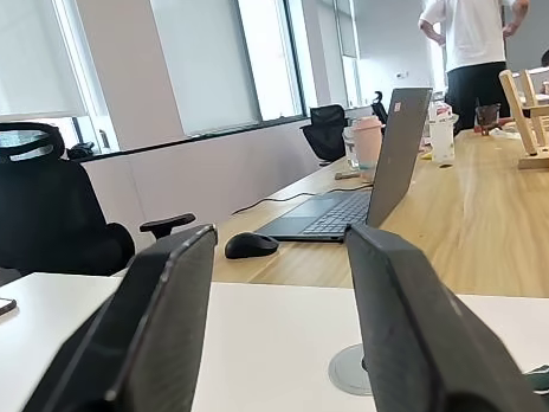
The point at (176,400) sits 66 mm from the camera.
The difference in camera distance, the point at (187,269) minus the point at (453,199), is -620 mm.
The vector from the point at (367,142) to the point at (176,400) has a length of 1004 mm.
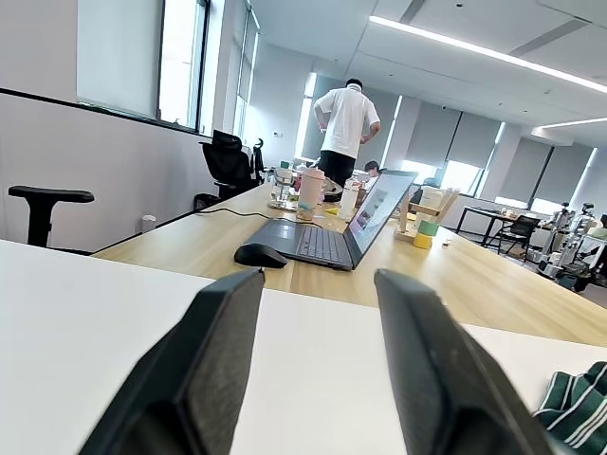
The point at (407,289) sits 76 mm from the camera.
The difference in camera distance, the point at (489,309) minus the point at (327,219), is -478 mm.
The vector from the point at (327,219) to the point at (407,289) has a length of 932 mm.
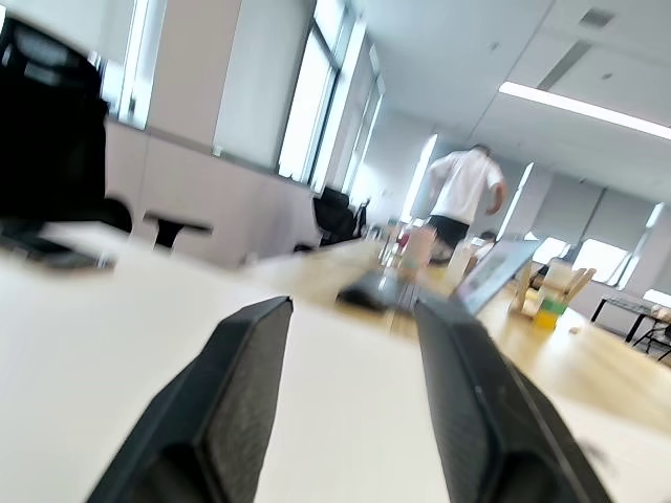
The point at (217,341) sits 69 mm from the camera.
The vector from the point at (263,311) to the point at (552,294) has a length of 1057 mm.
